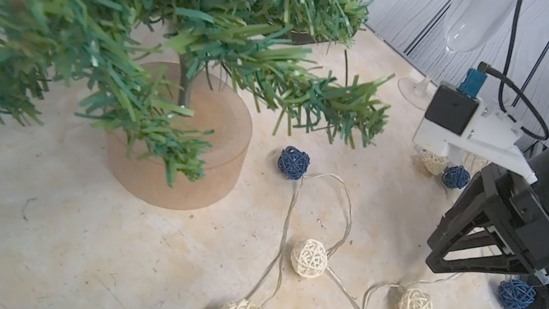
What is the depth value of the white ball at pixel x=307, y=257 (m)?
0.264 m

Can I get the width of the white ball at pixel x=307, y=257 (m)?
0.029 m

